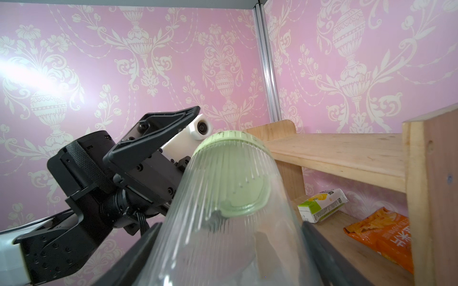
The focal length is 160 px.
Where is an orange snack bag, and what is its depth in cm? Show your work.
Location: (382, 231)
Opposite edges: (377, 252), (400, 214)
Apparent size = sqrt((400 - 377)**2 + (252 - 214)**2) = 44 px
True size ~ 9.1 cm
Depth = focal length * true size / apparent size = 160 * 9.1 / 44 = 33.1 cm
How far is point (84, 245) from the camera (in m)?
0.19
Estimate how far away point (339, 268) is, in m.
0.06
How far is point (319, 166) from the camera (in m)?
0.24
